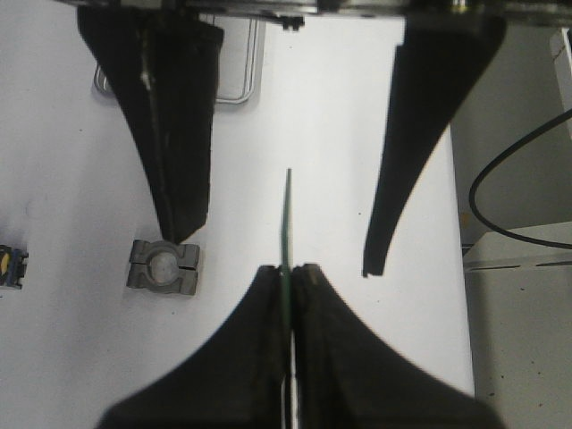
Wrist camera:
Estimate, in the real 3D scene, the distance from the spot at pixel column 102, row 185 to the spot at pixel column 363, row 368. ~35.4 cm
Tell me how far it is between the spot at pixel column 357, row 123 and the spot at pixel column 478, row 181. ~14.8 cm
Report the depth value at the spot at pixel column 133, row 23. ~11.1 cm
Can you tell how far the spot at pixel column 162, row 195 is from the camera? ~13.1 cm
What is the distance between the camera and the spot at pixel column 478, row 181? ~44.6 cm
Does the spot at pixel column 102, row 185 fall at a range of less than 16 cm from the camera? no
